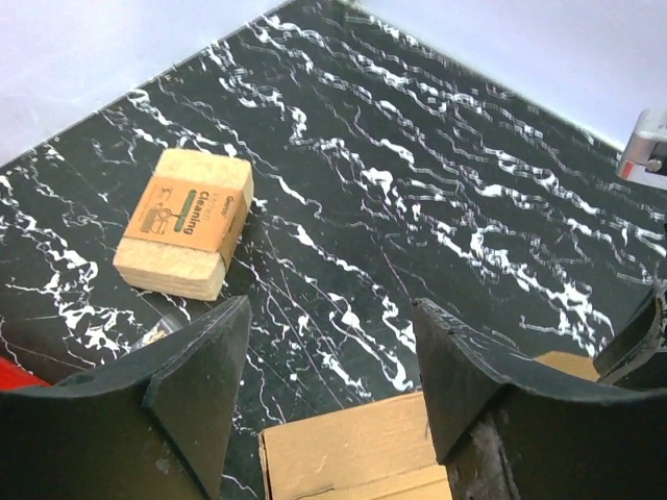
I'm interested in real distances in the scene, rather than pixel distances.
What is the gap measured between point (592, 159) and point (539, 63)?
0.171m

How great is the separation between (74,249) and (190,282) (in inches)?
6.37

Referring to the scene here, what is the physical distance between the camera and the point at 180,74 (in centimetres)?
58.8

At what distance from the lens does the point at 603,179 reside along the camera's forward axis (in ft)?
1.689

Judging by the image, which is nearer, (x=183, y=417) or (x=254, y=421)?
(x=183, y=417)

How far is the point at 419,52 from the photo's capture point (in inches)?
24.75

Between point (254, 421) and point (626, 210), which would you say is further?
point (626, 210)

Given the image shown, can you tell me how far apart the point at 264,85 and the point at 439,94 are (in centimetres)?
25.2

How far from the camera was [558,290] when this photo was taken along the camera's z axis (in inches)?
17.23

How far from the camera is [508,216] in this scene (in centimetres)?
48.3

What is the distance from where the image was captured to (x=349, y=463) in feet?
0.873

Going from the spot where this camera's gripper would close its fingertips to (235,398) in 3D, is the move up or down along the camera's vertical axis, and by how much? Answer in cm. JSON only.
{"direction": "down", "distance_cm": 2.7}

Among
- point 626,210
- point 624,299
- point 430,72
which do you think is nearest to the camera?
point 624,299

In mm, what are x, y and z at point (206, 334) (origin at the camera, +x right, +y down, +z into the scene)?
(-33, 21, 104)

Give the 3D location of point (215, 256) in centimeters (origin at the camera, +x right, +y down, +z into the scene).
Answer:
(-11.5, 0.3, 39.1)

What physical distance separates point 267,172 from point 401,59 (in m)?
0.294

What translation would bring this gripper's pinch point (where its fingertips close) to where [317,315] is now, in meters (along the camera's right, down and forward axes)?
(-0.016, 0.043, 0.267)

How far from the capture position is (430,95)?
581 mm

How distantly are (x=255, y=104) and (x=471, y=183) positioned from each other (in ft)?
1.015

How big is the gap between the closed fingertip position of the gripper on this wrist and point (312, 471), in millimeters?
168

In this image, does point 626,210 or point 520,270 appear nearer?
point 520,270

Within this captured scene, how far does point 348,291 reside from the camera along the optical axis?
1.411 feet

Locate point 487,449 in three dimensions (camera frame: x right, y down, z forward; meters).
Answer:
(0.028, 0.036, 0.074)

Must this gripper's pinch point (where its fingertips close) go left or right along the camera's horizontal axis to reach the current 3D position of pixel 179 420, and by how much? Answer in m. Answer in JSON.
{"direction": "left", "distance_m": 0.031}

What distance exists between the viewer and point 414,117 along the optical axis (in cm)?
55.9

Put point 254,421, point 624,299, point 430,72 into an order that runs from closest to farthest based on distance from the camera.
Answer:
point 254,421, point 624,299, point 430,72

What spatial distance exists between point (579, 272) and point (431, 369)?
41.3cm
